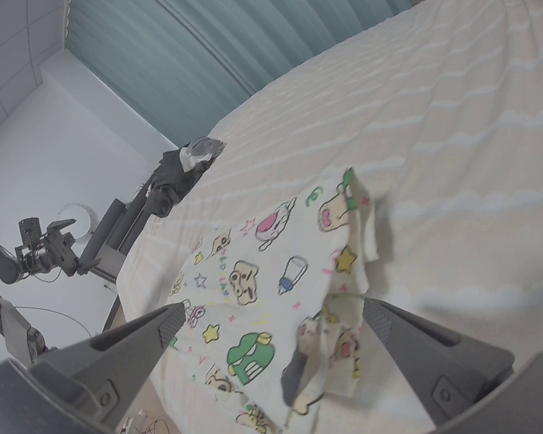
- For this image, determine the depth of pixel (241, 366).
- The depth is 12.6 cm.
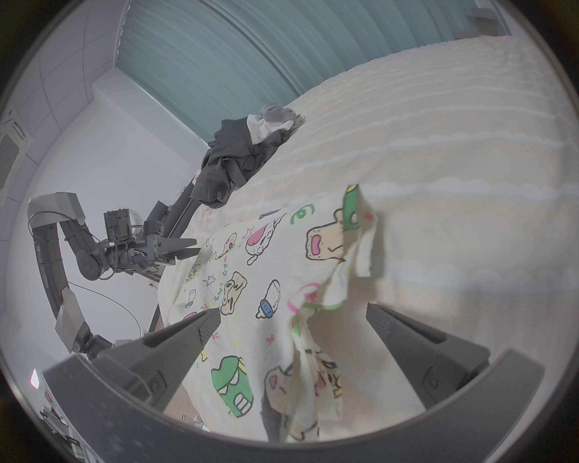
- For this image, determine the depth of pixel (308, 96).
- The depth is 72.2 cm.
